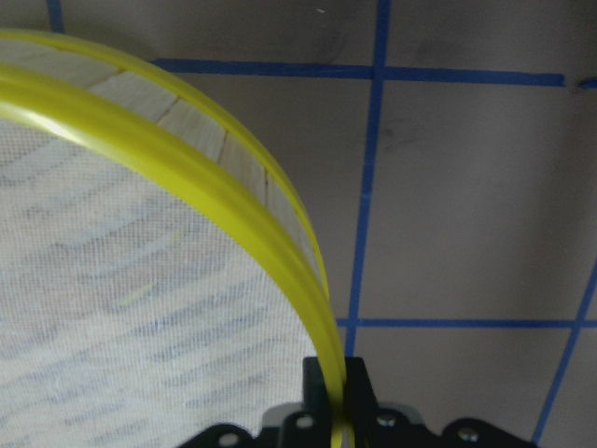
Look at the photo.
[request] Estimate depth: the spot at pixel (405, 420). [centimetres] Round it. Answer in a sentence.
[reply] The camera sees the spot at pixel (405, 420) at a depth of 11cm.
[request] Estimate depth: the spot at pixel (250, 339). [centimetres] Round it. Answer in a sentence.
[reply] The camera sees the spot at pixel (250, 339) at a depth of 17cm.
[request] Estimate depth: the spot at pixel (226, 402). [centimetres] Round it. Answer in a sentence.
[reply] The camera sees the spot at pixel (226, 402) at a depth of 18cm.
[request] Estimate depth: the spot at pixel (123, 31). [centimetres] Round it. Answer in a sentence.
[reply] The camera sees the spot at pixel (123, 31) at a depth of 32cm.
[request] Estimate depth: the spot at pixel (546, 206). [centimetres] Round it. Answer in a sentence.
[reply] The camera sees the spot at pixel (546, 206) at a depth of 39cm.
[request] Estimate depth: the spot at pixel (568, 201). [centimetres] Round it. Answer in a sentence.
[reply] The camera sees the spot at pixel (568, 201) at a depth of 39cm.
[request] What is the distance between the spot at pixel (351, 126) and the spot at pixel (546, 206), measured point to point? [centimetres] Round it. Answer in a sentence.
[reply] distance from the spot at pixel (351, 126) to the spot at pixel (546, 206) is roughly 20cm
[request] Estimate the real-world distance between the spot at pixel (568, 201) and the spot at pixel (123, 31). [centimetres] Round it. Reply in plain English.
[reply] Straight-line distance, the spot at pixel (568, 201) to the spot at pixel (123, 31): 40cm.
